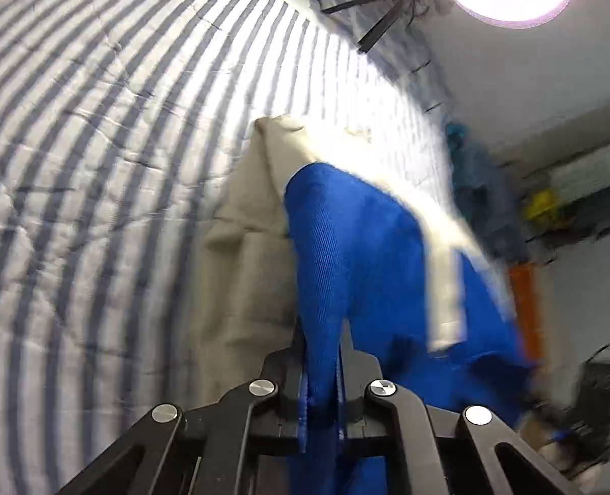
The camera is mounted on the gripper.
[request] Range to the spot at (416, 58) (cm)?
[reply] 82.4 cm.
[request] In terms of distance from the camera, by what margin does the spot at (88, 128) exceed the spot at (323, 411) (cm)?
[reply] 6.2 cm.
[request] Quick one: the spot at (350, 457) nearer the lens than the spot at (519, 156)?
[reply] Yes.
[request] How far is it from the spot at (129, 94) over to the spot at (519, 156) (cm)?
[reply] 283.9 cm.
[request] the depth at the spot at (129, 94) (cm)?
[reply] 17.3 cm.
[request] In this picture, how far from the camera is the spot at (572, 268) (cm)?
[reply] 266.0 cm.
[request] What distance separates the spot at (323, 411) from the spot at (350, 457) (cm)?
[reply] 2.2 cm.
